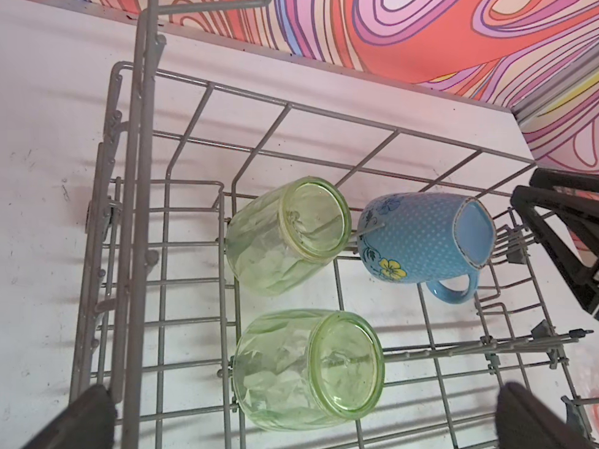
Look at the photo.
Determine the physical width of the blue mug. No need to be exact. about 3 inches
